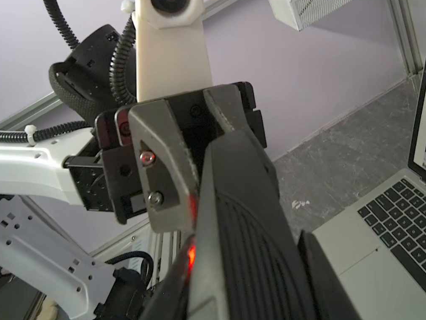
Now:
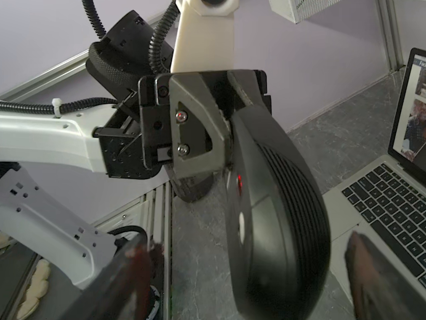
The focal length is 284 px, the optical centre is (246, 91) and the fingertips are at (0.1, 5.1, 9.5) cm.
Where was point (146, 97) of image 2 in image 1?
[106, 137]
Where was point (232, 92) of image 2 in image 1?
[210, 117]
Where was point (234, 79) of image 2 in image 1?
[211, 100]
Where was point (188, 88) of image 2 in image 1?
[149, 123]
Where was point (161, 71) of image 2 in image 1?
[125, 100]
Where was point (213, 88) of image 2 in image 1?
[186, 115]
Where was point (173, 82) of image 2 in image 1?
[132, 117]
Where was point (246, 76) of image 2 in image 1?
[226, 94]
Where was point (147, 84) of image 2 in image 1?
[106, 121]
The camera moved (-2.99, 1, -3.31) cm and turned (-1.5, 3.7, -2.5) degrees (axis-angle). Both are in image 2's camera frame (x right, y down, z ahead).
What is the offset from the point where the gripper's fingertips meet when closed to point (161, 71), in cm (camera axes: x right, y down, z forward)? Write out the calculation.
In image 1: (125, 100)
Lens distortion: small
With the camera's turn undone = (125, 100) rotated by (1.5, -3.7, 2.5) degrees = (103, 87)
Parallax in x = 103 - 161 = -58 px
Pixels from centre = 103 - 246 = -143 px
Depth = (focal length * move right - pixels from centre * move ahead) / parallax = (284 * (-2.99) - (-143) * (-3.31)) / (-58) = (-849.16 - 473.33) / (-58) = -1322.49 / (-58) = 22.8 cm
Right of the camera = (x - centre x) * depth / focal length = (161 - 246) * 22.8 / 284 = -6.8 cm
Down from the camera = (y - centre y) * depth / focal length = (71 - 91) * 22.8 / 284 = -1.6 cm
From the fingertips = (right, down, depth) - fingertips = (-6.8, -1.6, 22.8) - (0.1, 5.1, 9.5) = (-6.9, -6.7, 13.3) cm
Would the fingertips close on that exact spot? no
